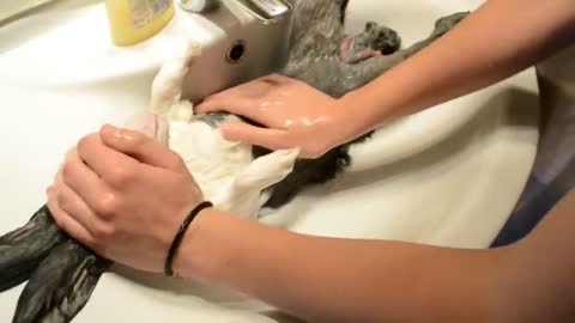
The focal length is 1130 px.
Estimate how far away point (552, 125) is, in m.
1.071
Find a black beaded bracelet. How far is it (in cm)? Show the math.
Position in the image: (181, 237)
Edge pixels: (164, 272), (201, 202)
Size in pixels = √((201 − 164)² + (272 − 202)²) = 79 px
Actual size ≈ 6.0 cm
Distance = focal length × actual size ÷ size in pixels = 1130 × 6.0 ÷ 79 = 85.8 cm
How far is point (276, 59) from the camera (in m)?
1.125
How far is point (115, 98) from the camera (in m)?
1.007
